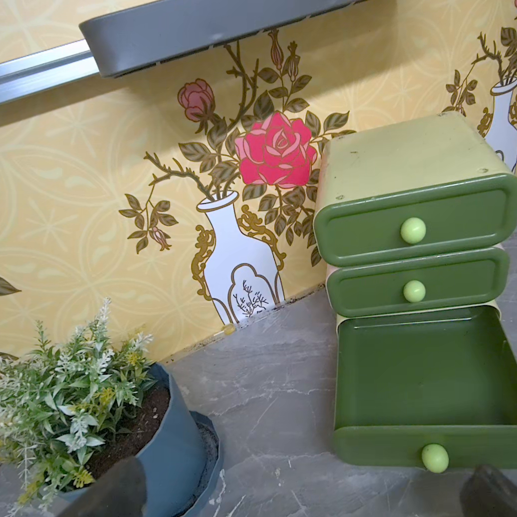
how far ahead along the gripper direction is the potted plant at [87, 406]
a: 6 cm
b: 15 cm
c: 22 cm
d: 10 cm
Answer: b
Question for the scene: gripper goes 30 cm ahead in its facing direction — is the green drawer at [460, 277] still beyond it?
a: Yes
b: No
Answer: b
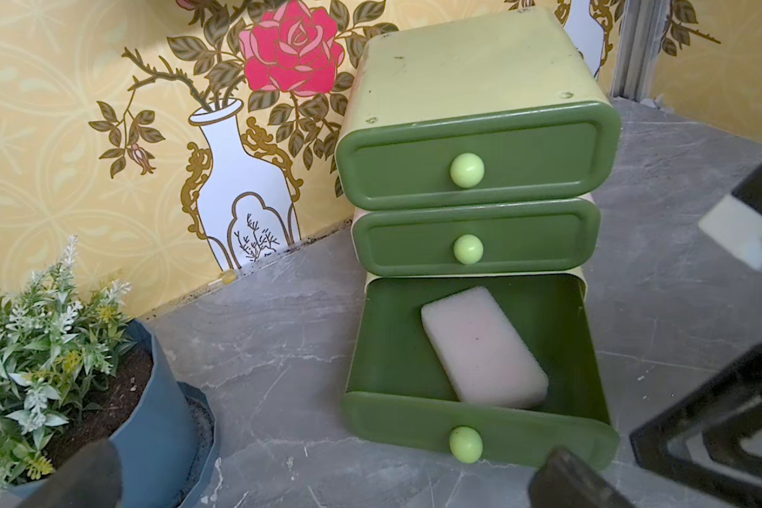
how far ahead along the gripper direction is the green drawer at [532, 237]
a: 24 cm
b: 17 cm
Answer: a
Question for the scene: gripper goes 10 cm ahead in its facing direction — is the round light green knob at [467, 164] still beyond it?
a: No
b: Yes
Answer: b
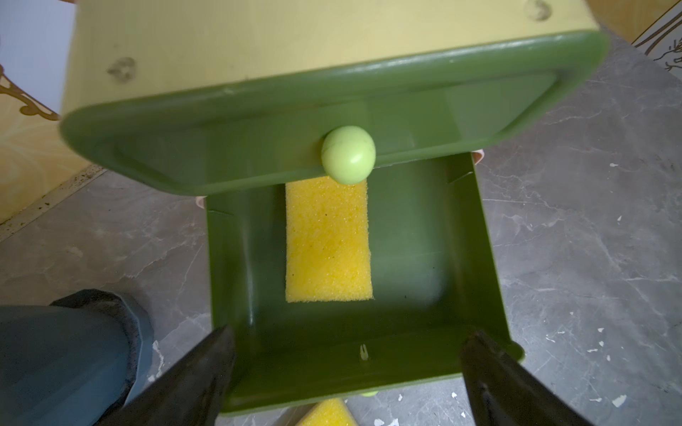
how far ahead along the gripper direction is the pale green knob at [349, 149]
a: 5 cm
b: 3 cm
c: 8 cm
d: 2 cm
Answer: b
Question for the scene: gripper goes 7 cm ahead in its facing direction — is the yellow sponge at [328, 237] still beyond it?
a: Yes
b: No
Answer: a
